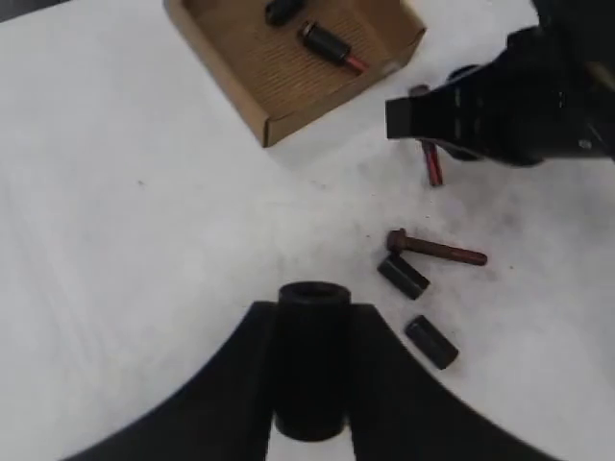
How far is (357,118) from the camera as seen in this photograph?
1.244 feet

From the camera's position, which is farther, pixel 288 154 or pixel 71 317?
pixel 288 154

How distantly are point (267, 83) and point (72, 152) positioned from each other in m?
0.154

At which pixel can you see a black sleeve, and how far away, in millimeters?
(308, 370), 106 millimeters

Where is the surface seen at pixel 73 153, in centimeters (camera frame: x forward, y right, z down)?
(34.3, -16.8, -4.1)

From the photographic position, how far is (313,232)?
13.36 inches

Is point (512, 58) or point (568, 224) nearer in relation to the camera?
point (512, 58)

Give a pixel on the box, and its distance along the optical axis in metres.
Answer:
(231,86), 0.346 metres

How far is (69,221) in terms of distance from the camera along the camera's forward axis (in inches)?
12.77

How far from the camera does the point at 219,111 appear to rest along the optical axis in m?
0.368

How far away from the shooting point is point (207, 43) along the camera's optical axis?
0.341 meters

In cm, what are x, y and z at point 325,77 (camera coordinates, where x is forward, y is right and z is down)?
(38.9, 1.4, -10.9)

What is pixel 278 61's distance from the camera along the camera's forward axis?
0.389 m

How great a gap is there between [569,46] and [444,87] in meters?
0.055

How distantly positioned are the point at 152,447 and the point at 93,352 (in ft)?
0.878

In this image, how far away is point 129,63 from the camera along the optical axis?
37.5 cm

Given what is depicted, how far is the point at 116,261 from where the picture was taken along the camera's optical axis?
0.317m

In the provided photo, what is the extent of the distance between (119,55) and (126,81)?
0.083ft

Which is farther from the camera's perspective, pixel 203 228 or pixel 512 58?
pixel 203 228
